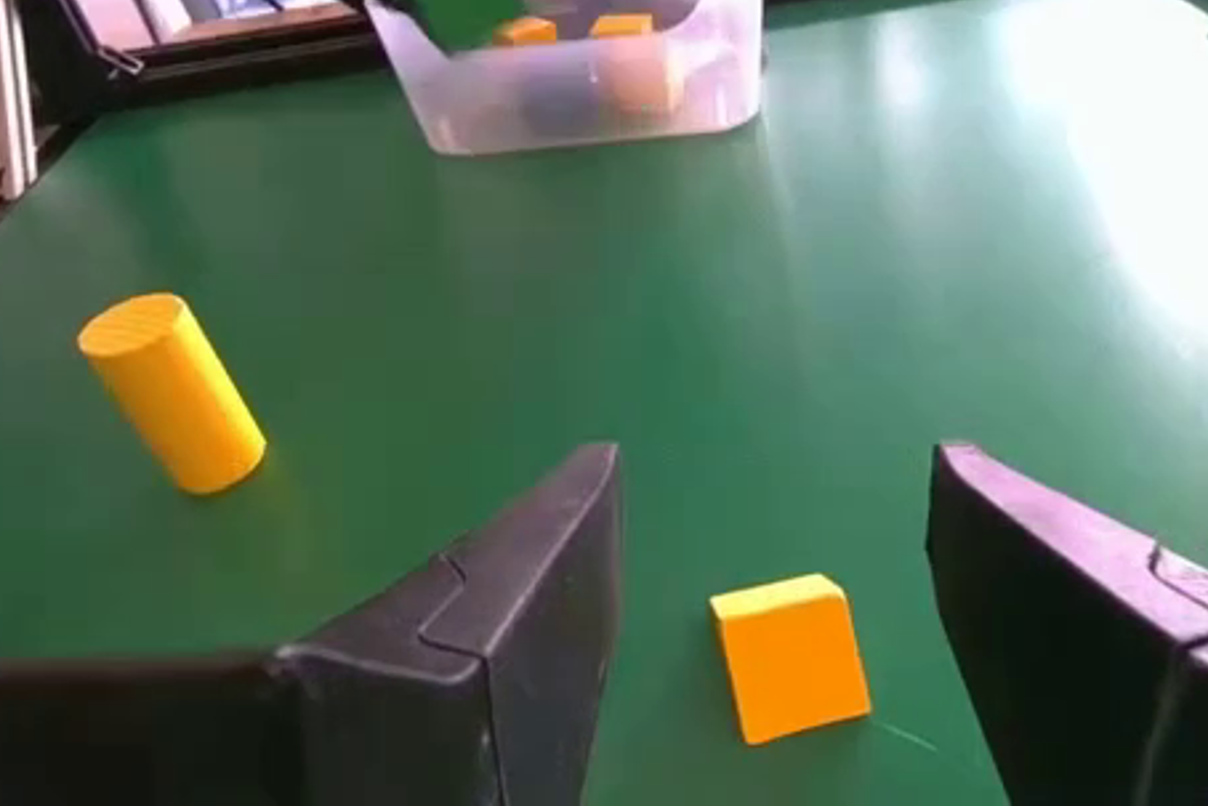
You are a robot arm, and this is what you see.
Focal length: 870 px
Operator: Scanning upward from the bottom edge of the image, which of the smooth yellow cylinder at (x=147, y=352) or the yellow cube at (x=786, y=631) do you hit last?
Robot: the smooth yellow cylinder
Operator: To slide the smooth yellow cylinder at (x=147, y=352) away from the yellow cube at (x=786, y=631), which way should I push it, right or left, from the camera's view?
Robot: left
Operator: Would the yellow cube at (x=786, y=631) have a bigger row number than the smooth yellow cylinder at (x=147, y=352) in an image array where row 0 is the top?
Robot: yes
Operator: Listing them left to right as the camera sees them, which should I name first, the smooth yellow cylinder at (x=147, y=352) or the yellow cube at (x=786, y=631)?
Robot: the smooth yellow cylinder
